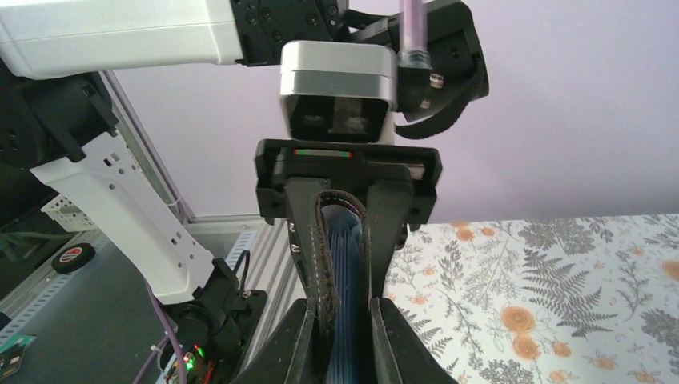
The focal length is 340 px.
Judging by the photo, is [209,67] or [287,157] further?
[209,67]

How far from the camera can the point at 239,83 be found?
0.59 m

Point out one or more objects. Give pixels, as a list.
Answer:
- card holder [347, 271]

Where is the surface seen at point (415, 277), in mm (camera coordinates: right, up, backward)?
(118, -131, -549)

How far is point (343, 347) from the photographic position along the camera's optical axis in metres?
0.07

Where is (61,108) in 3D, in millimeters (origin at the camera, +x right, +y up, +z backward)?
(-227, 70, -276)

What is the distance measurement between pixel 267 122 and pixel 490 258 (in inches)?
17.60

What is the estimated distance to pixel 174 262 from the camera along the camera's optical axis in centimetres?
37.2

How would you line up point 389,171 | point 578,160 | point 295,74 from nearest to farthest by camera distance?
1. point 295,74
2. point 389,171
3. point 578,160

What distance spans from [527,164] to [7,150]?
2.184 ft

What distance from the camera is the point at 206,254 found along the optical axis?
422 millimetres

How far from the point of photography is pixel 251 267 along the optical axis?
630mm

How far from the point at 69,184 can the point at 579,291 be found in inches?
24.18

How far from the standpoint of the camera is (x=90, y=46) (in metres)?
0.23

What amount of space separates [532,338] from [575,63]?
384mm

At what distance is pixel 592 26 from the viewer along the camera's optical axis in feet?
1.50

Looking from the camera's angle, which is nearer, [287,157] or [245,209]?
[287,157]

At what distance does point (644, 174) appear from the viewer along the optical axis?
1.846ft
